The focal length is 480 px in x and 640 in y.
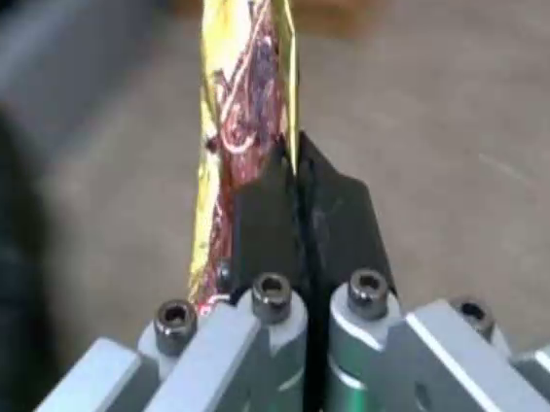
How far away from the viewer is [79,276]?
2.041 ft

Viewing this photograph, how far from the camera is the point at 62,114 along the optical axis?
2.590 ft

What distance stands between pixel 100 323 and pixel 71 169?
250 mm

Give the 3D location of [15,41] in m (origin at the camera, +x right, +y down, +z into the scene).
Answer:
(-0.393, -0.187, 0.683)

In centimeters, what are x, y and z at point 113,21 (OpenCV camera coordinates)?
(-30.3, -25.9, 85.7)

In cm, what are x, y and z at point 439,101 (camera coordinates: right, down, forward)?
(22.8, -11.0, 67.0)

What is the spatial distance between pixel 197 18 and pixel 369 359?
2.926 ft

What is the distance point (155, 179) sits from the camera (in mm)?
695

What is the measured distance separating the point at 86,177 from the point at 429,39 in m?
0.56

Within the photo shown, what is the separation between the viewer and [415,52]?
735 millimetres

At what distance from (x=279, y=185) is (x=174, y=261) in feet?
1.64

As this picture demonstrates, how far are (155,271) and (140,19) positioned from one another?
48.1cm

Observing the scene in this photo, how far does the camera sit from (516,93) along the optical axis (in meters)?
0.65

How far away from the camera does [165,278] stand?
59.5 centimetres

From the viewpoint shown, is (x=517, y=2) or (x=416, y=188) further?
(x=517, y=2)

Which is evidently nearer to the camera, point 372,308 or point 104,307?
point 372,308

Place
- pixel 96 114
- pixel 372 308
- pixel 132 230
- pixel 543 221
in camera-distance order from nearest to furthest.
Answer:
pixel 372 308 → pixel 543 221 → pixel 132 230 → pixel 96 114

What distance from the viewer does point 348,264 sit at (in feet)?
0.34

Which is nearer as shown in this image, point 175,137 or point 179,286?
point 179,286

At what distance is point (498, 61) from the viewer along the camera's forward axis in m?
0.69

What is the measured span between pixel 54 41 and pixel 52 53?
0.052ft

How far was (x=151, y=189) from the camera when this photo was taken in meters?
0.68

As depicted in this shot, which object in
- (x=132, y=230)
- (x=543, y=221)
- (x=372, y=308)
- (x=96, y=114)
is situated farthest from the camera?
(x=96, y=114)
